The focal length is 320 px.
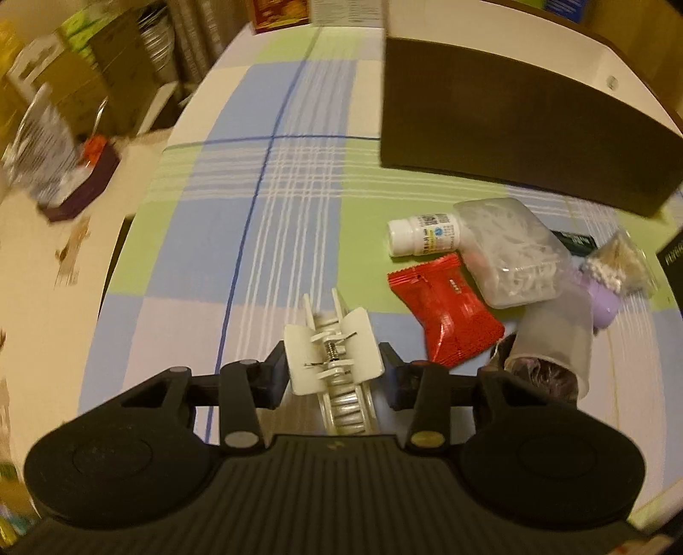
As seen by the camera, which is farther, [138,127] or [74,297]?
[138,127]

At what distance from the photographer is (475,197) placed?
0.244 m

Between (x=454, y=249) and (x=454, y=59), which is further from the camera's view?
(x=454, y=249)

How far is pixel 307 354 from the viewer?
0.458 feet

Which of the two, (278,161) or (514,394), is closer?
(514,394)

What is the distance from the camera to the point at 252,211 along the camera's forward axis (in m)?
0.247

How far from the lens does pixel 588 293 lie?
0.168 metres

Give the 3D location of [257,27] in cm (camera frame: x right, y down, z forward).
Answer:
(-13.1, -41.4, 41.0)

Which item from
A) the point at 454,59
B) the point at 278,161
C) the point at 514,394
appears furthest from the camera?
the point at 278,161

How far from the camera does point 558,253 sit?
0.522ft

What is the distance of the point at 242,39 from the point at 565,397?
614mm

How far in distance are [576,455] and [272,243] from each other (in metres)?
0.219

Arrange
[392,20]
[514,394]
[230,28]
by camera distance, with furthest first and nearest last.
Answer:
[230,28]
[392,20]
[514,394]

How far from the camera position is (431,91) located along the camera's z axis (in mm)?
187

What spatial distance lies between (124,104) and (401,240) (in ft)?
3.442

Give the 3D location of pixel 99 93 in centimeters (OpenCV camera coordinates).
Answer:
(-70.5, -53.4, 64.1)

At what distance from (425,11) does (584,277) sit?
0.365m

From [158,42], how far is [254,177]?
1252mm

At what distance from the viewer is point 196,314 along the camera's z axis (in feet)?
0.677

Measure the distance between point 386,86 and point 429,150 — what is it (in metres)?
0.068

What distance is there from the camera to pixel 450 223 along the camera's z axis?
19.8cm

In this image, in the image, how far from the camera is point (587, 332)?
0.483 ft

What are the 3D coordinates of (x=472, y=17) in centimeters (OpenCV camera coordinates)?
(17.9, -33.0, 28.4)
